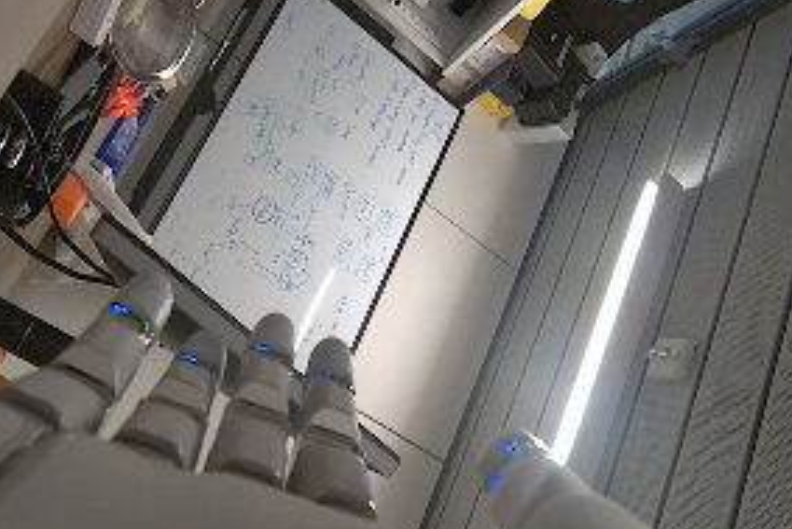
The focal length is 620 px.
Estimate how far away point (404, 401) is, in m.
2.430
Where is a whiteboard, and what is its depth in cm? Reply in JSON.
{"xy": [300, 194], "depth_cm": 207.2}
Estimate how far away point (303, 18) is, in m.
2.088
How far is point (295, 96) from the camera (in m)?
2.066
